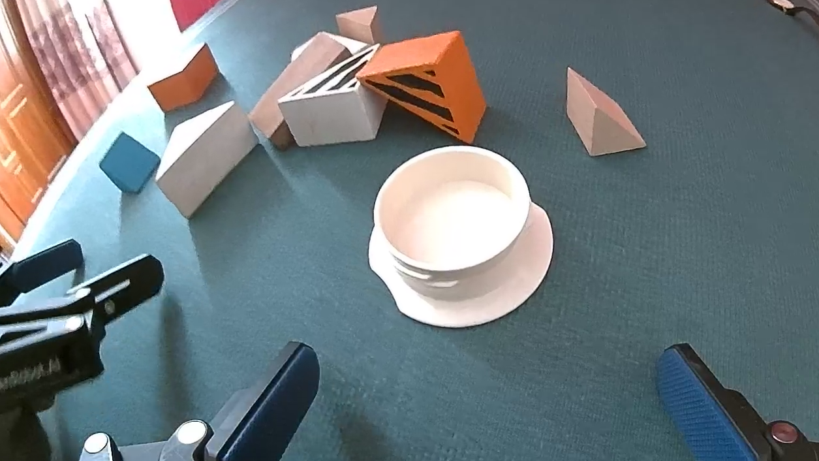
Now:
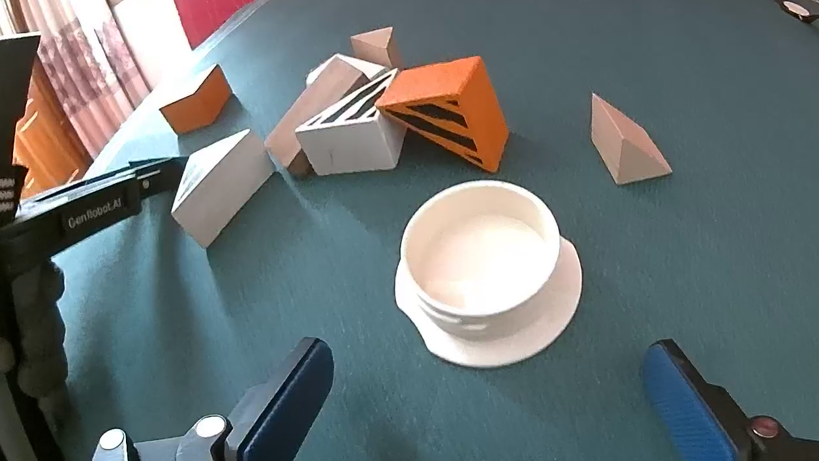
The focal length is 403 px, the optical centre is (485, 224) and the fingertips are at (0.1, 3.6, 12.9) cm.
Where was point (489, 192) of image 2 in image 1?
[463, 157]
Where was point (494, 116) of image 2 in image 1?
[471, 89]
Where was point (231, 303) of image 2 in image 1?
[211, 272]
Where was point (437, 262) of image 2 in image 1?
[410, 222]
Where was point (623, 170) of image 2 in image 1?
[596, 140]
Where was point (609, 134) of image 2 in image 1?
[583, 106]
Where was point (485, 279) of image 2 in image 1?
[456, 237]
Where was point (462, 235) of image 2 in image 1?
[435, 197]
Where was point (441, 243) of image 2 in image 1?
[414, 204]
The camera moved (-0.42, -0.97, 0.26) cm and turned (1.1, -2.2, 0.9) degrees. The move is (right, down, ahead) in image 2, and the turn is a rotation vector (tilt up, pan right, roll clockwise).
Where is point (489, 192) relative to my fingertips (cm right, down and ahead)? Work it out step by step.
In image 1: (463, 157)
Lens distortion: small
Without the rotation = (463, 157) rotated by (-1.1, 2.2, -0.9) degrees = (478, 165)
Shift in y = 165 - 192 = -27 px
Pixels from centre = 165 - 224 = -59 px
Depth = (focal length * move down - pixels from centre * move ahead) / shift = (403 * (-0.97) - (-59) * 0.26) / (-27) = (-390.91 - (-15.34)) / (-27) = -375.57 / (-27) = 13.9 cm
Right of the camera = (x - centre x) * depth / focal length = (489 - 485) * 13.9 / 403 = 0.1 cm
Down from the camera = (y - centre y) * depth / focal length = (192 - 224) * 13.9 / 403 = -1.1 cm
Offset = (right, down, depth) - fingertips = (0.1, -1.1, 13.9) - (0.1, 3.6, 12.9) = (0.0, -4.7, 1.0) cm
If I closed now, would that point be between the fingertips? no
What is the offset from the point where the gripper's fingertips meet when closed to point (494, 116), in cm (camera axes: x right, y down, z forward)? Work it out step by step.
In image 1: (471, 89)
Lens distortion: too large to triangulate
Estimated depth ~ 17.2 cm
Right of the camera = (x - centre x) * depth / focal length = (494 - 485) * 17.2 / 403 = 0.4 cm
Down from the camera = (y - centre y) * depth / focal length = (116 - 224) * 17.2 / 403 = -4.6 cm
Offset = (right, down, depth) - fingertips = (0.4, -4.6, 17.2) - (0.1, 3.6, 12.9) = (0.3, -8.2, 4.3) cm
If I closed now, would that point be between the fingertips? no
